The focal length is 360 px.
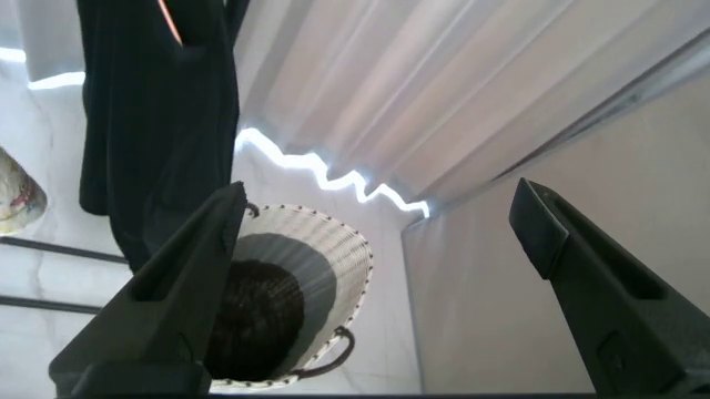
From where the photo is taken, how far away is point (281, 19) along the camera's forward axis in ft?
3.022

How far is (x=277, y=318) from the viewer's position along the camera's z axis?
1.039 meters

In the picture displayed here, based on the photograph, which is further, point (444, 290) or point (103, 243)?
point (444, 290)

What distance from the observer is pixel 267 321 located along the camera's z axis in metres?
1.041

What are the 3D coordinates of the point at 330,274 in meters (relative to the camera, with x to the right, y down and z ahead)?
(-0.066, 0.208, 0.969)

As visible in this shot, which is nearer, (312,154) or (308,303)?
(308,303)

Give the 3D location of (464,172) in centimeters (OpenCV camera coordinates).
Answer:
(42.6, -9.8, 139.3)

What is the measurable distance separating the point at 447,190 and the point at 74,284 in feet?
4.150

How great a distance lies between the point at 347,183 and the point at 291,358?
30.58 inches

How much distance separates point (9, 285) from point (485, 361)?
128.6cm

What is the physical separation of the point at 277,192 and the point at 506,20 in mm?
898

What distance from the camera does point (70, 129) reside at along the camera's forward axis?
1040 mm

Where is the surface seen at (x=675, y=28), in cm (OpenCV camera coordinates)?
(80.4, -42.4, 88.9)

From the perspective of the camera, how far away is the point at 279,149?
1.339m

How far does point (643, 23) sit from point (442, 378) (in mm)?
1159

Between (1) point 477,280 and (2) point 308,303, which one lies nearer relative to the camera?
(2) point 308,303

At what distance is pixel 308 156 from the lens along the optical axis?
1.380 m

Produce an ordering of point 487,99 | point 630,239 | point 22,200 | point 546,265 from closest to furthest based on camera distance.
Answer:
point 546,265 → point 22,200 → point 630,239 → point 487,99

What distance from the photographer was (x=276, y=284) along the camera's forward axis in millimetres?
1050

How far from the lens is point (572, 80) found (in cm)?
103.0

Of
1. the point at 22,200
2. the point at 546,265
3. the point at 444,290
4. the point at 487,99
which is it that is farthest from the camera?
the point at 444,290

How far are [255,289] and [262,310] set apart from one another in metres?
0.067

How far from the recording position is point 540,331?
3.283ft
